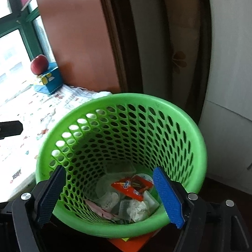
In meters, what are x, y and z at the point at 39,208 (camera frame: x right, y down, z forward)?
(-0.046, 0.046, 0.058)

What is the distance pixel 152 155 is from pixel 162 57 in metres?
0.408

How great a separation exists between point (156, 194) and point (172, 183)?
0.322m

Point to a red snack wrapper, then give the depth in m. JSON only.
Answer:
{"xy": [129, 188], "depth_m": 0.313}

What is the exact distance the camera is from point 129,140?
0.382m

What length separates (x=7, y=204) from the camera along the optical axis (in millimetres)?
54

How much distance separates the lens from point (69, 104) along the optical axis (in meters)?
0.415

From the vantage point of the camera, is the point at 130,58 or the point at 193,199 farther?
the point at 130,58

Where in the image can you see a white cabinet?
(246,96)

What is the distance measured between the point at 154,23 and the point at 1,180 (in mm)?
672

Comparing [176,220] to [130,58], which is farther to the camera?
[130,58]

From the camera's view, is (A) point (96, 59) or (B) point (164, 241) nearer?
(A) point (96, 59)

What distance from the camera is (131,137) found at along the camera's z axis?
1.208ft

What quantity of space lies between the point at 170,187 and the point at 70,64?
47.7 centimetres

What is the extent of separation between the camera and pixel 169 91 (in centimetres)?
66.5

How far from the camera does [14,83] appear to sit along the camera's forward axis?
70.0 cm

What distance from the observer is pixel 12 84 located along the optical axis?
2.258ft

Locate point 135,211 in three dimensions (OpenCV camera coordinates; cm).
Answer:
(2.5, 18.4, 26.9)

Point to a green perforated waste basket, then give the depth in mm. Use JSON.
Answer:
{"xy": [122, 101], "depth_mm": 309}

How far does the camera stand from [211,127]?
51.8cm
